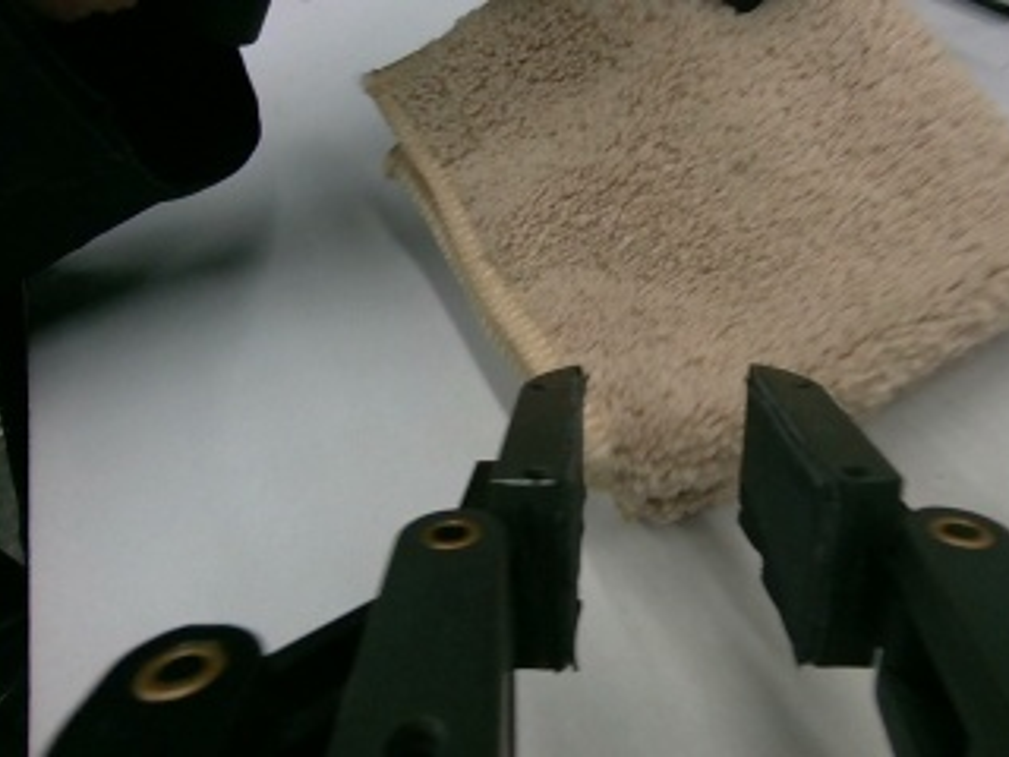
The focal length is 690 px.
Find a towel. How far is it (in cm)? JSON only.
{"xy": [729, 206], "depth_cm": 16.6}
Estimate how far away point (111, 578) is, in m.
0.15
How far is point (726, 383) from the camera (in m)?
0.13
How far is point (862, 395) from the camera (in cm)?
13.1
